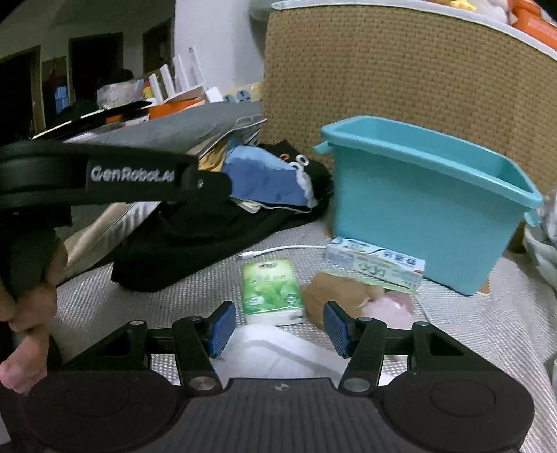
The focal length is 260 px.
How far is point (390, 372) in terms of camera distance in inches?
6.87

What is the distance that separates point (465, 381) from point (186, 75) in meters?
0.807

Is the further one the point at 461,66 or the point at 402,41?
the point at 402,41

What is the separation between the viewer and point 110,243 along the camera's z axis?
0.975 ft

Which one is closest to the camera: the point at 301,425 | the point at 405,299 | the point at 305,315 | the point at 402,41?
the point at 301,425

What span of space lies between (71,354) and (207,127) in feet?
1.313

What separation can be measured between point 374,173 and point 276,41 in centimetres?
43.3

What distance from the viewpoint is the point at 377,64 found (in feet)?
1.225

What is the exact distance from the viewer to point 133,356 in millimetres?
62

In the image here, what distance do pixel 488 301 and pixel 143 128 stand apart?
536 millimetres

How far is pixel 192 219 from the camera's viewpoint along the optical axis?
13.29 inches

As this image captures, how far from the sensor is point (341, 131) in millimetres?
287

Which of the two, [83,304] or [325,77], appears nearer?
[83,304]

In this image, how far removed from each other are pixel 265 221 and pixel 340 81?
1.078 ft

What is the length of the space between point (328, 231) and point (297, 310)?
18.1cm

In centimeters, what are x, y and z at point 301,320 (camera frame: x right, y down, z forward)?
(2.1, 6.7, 23.4)

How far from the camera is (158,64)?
2681 mm

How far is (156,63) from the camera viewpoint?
104.90 inches

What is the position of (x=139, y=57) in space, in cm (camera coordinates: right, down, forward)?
(-193.8, -263.8, 248.8)

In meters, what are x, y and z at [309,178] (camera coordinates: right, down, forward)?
(0.050, -0.110, 0.406)

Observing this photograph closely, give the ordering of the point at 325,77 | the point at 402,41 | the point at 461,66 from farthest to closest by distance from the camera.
1. the point at 325,77
2. the point at 402,41
3. the point at 461,66

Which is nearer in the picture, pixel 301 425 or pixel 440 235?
pixel 301 425

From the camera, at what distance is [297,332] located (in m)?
0.233
